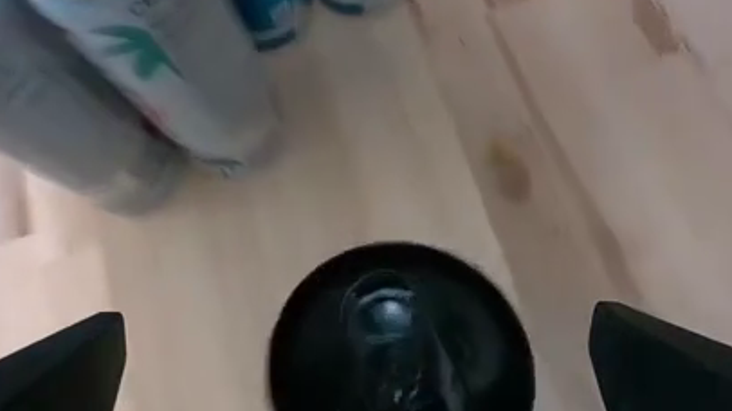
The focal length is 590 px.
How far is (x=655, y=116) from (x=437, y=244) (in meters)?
0.150

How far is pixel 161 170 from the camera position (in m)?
0.286

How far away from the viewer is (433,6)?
1.227 ft

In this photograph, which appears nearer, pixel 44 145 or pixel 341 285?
pixel 341 285

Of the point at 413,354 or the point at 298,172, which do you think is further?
the point at 298,172

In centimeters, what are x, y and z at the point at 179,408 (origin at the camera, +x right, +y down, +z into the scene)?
(-9.0, 9.8, 27.0)

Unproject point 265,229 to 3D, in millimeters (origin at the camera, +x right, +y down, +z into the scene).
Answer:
(-51, 12, 294)

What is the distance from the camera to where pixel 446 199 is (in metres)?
0.291

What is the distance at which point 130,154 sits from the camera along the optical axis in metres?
0.257

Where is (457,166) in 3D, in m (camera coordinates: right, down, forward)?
(0.043, -0.018, 0.295)

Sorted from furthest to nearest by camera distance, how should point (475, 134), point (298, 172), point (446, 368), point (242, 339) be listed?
point (475, 134)
point (298, 172)
point (242, 339)
point (446, 368)

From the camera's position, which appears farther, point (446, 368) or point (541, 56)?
point (541, 56)

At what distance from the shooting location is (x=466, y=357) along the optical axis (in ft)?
0.386

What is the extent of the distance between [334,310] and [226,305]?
0.579 feet

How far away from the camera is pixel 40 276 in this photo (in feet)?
1.125

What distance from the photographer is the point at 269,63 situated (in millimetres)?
322

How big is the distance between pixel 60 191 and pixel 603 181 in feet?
1.067

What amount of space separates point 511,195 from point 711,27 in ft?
0.476

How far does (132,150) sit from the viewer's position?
0.257 metres

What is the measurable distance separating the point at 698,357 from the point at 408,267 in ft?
0.178

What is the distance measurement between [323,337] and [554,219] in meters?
0.236

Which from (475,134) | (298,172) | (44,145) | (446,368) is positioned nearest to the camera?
(446,368)

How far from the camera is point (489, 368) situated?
11.7 cm
